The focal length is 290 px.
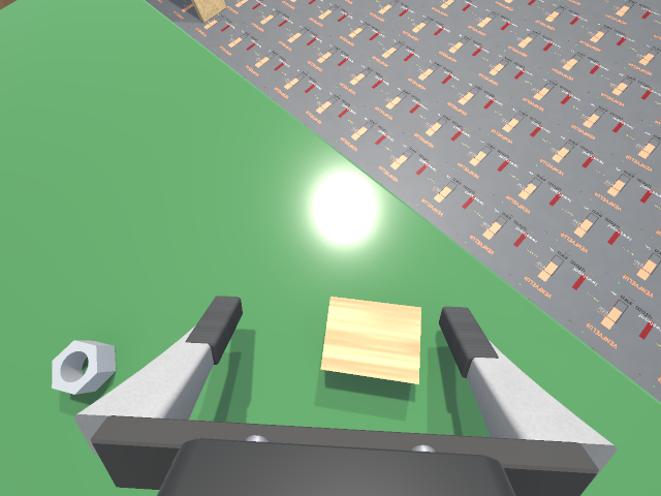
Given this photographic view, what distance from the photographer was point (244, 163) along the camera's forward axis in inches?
6.32

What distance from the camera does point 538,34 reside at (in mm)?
1409

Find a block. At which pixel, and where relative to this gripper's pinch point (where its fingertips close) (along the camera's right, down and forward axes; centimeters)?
(373, 339), offset (1.3, 1.0, -0.4)

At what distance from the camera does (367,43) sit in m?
1.48

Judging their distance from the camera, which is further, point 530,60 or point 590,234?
point 530,60

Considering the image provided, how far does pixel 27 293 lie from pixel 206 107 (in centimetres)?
13.7

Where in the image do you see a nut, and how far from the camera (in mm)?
(74,363), 127 mm

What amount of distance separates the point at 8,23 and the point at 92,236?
219 millimetres

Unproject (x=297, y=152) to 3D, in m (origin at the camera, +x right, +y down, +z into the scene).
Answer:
(-0.018, -0.053, 0.160)

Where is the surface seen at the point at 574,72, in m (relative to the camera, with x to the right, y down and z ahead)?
(1.116, -0.800, 1.314)

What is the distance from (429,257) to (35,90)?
0.906 ft

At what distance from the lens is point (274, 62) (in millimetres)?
1494

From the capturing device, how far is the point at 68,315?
5.48 inches

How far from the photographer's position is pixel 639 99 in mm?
1238

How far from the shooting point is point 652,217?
3.495ft

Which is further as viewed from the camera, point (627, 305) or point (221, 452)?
point (627, 305)

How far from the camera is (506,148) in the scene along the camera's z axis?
1.21m

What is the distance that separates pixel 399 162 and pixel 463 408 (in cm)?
122.2

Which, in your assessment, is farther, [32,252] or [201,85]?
[201,85]
